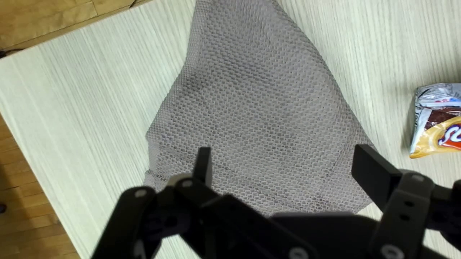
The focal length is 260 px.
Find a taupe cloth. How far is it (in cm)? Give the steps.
Position in the image: (255, 105)
Endpoints: (160, 107), (349, 107)
Size in the image = 349 − 160 = 189 px
Physical size ≈ 23.0 cm
Distance = focal length × physical size / size in the image = 260 × 23.0 / 189 = 31.6 cm
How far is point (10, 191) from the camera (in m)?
1.235
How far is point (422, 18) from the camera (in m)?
0.282
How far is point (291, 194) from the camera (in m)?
0.342
